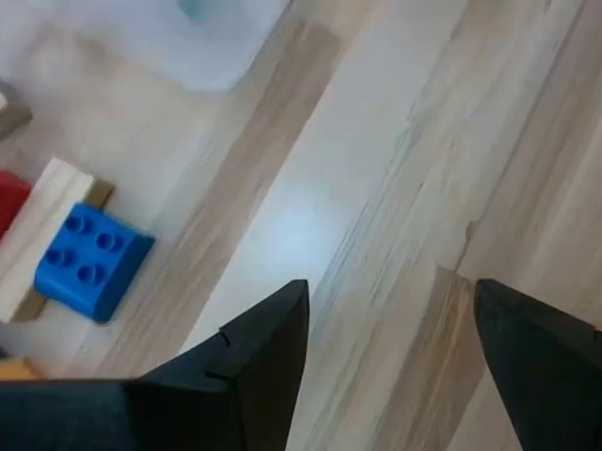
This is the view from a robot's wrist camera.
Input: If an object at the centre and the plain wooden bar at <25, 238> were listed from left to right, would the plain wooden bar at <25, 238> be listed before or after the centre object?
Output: before
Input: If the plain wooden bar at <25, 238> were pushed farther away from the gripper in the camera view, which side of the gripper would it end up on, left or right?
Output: left
